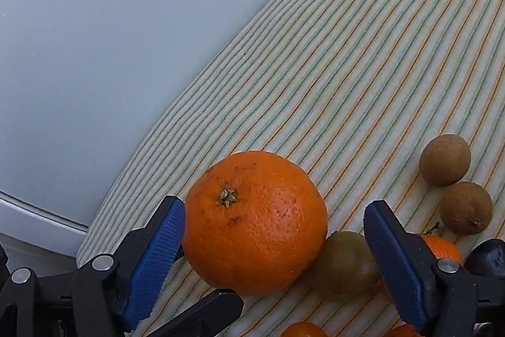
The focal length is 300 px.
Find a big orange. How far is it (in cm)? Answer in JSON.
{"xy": [257, 214], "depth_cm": 11.2}
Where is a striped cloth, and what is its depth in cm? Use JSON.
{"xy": [391, 45], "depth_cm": 17.7}
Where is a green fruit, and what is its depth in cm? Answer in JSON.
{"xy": [344, 272], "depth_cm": 11.4}
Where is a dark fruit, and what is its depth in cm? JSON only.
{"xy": [489, 259], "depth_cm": 9.0}
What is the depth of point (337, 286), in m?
0.113
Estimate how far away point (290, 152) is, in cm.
17.4
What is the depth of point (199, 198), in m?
0.122
